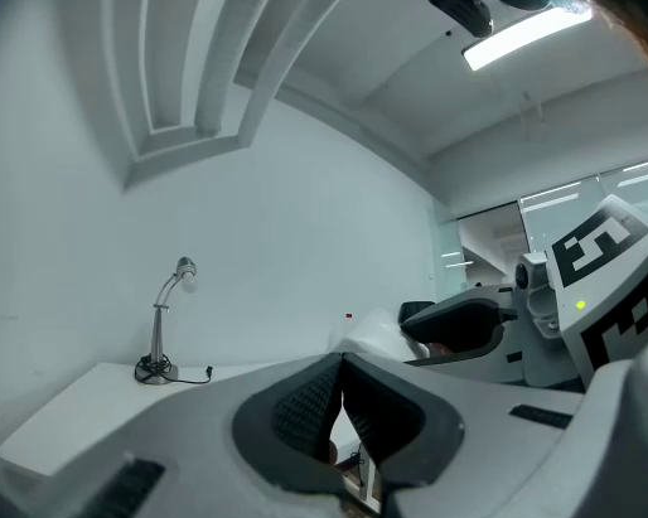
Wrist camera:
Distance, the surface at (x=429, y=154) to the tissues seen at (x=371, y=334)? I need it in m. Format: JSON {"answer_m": 3.32}
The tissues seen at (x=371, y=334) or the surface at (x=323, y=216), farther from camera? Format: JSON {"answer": "surface at (x=323, y=216)"}
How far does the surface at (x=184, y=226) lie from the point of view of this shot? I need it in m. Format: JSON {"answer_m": 0.74}
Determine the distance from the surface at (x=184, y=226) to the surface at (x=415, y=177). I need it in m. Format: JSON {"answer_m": 2.49}
